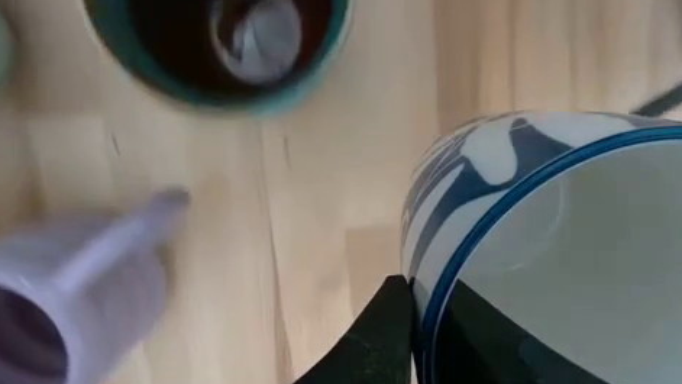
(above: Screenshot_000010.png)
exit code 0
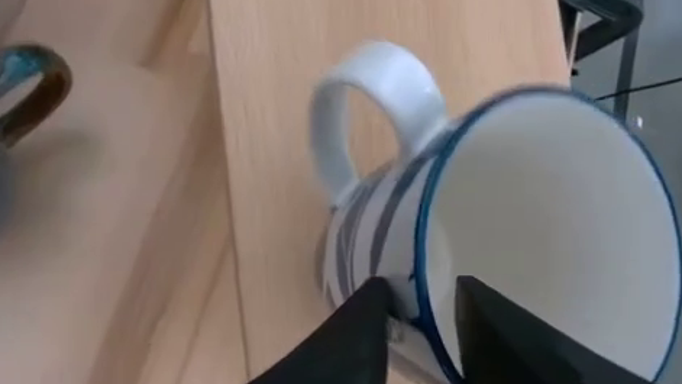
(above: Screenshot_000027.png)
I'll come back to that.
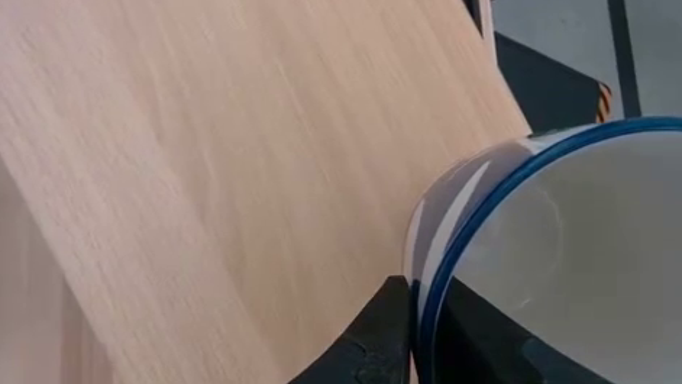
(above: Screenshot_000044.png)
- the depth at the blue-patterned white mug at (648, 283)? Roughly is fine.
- 120 mm
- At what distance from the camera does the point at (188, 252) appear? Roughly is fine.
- 177 mm
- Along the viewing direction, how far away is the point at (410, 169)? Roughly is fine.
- 199 mm
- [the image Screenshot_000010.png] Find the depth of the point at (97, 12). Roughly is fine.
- 180 mm
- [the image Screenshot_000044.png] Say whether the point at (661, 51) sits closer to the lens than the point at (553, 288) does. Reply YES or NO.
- NO
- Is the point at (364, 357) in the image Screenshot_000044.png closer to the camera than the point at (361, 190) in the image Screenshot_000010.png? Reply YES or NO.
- YES
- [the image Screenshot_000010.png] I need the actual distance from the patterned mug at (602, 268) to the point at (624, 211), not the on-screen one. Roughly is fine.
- 20 mm
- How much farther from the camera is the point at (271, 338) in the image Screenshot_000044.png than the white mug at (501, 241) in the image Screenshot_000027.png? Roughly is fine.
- 29 mm
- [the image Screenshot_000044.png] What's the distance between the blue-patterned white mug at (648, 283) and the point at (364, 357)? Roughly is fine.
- 98 mm
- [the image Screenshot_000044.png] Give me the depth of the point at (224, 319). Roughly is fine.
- 175 mm
